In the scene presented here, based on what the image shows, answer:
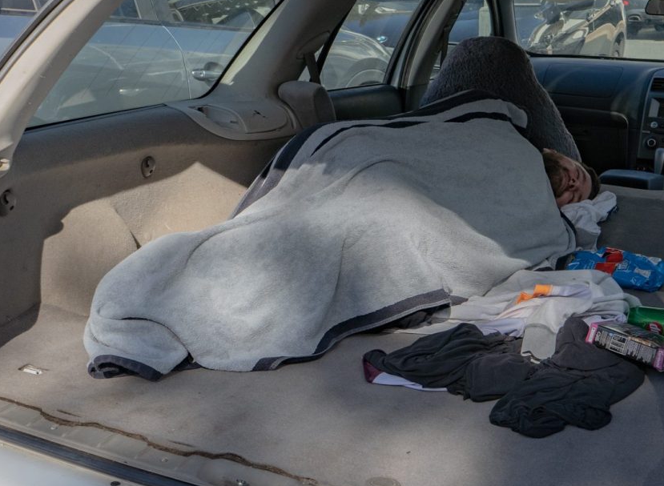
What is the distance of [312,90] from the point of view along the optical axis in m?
3.85

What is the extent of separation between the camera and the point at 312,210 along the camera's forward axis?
296cm

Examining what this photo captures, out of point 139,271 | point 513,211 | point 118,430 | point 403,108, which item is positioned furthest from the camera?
point 403,108

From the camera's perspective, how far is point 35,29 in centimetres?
223

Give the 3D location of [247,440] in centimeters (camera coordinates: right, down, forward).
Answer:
(-19, 45, 216)

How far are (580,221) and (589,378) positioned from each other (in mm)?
1262

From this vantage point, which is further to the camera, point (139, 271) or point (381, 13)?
point (381, 13)

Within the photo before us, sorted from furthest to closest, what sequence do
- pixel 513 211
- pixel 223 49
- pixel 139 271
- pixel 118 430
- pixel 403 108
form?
pixel 403 108, pixel 223 49, pixel 513 211, pixel 139 271, pixel 118 430

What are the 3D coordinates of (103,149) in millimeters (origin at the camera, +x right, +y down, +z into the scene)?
(-707, -290, 3014)

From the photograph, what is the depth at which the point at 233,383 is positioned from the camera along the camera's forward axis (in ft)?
8.18

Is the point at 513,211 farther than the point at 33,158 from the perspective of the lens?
Yes

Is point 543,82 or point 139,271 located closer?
point 139,271

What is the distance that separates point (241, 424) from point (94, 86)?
2076 mm

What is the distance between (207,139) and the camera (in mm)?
3483

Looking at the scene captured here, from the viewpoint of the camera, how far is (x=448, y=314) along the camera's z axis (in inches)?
115

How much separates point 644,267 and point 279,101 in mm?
1571

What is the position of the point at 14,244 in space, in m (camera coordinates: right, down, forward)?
(-0.86, 0.00, 2.62)

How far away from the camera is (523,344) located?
264 cm

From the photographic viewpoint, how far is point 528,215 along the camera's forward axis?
10.8 feet

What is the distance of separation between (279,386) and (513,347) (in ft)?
2.24

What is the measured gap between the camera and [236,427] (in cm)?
224

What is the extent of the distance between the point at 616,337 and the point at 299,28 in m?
1.95

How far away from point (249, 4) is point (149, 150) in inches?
51.7
